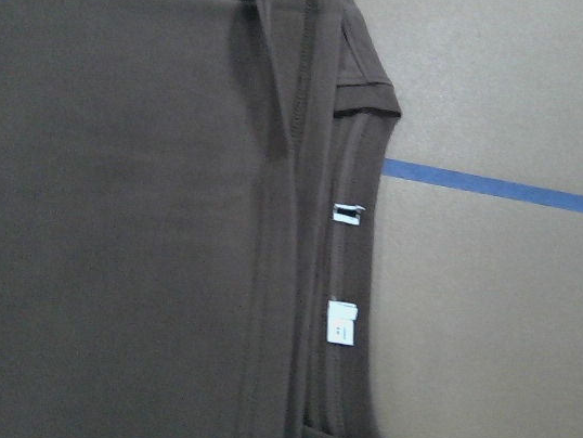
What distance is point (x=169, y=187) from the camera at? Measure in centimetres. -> approx. 25.2 cm
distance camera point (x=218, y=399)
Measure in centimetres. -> approx. 22.0 cm
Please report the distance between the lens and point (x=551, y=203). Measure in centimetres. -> approx. 26.7 cm
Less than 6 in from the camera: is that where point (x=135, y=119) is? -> no
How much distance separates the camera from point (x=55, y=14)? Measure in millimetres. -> approx. 280 mm
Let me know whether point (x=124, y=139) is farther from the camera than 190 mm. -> yes
